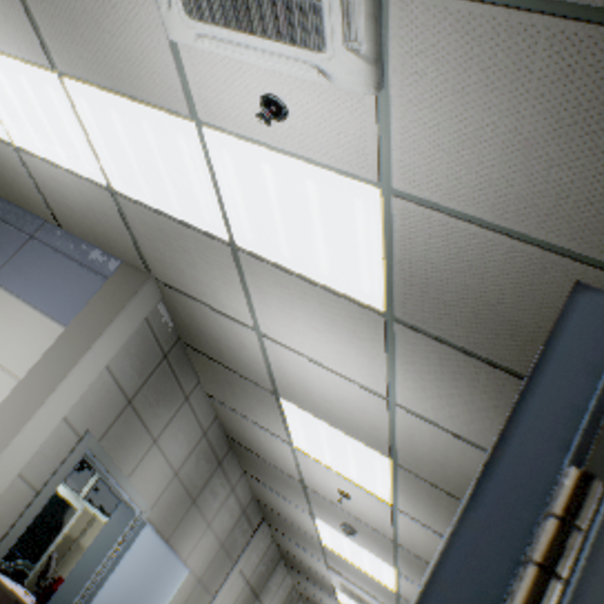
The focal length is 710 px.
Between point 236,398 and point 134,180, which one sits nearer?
point 134,180

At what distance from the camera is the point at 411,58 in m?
2.36

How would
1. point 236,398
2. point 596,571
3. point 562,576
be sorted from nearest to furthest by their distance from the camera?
1. point 596,571
2. point 562,576
3. point 236,398

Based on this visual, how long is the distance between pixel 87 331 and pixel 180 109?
2.35 meters

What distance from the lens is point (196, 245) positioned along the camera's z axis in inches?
176

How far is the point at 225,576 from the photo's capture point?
390 inches

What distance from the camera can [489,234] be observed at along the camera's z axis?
2.89m

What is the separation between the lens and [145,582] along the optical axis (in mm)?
7263

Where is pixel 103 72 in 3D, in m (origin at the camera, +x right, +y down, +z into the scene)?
(-1.03, -1.19, 3.43)

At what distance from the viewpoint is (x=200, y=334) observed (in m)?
5.76

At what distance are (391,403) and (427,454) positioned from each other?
530 millimetres

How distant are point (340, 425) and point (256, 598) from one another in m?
7.21

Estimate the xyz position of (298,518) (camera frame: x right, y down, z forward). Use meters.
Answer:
(-0.13, 2.50, 8.93)

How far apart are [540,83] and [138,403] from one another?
460cm

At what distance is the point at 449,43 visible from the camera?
224 cm

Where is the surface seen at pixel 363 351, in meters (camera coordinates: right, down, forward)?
(0.32, 0.26, 4.34)

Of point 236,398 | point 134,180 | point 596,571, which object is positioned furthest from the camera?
point 236,398

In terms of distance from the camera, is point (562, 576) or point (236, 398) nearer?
point (562, 576)

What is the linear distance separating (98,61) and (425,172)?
1747 mm

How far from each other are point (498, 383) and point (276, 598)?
10.2 m

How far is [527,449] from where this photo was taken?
0.76 m

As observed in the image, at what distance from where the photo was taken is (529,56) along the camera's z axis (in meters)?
2.14
